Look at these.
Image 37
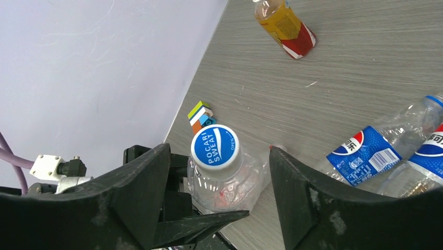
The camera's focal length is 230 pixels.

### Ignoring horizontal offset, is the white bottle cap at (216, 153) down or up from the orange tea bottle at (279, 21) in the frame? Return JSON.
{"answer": "down"}

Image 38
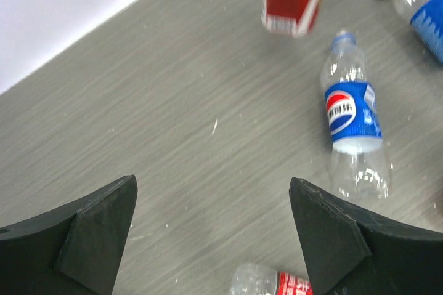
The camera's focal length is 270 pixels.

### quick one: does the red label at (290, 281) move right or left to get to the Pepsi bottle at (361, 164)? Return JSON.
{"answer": "right"}

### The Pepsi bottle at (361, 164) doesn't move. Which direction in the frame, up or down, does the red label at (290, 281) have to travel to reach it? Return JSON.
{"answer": "up"}

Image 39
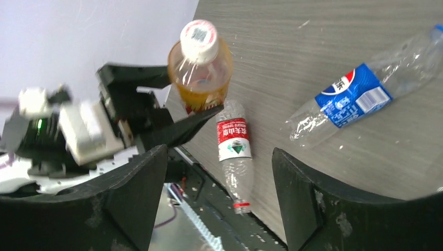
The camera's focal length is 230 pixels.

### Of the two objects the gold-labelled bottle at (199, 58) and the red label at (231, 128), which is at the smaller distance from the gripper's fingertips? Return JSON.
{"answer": "gold-labelled bottle"}

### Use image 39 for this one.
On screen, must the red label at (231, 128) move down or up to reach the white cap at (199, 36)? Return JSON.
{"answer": "up"}

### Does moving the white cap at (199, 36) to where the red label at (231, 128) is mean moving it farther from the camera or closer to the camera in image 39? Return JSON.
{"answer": "farther"}

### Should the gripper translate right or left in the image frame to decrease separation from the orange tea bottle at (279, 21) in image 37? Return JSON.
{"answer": "right"}

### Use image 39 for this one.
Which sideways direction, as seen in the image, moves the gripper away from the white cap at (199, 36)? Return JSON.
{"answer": "right"}

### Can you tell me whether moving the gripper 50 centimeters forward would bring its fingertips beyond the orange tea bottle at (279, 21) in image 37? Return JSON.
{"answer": true}

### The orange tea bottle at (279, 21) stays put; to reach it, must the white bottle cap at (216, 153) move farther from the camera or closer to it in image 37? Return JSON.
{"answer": "farther"}

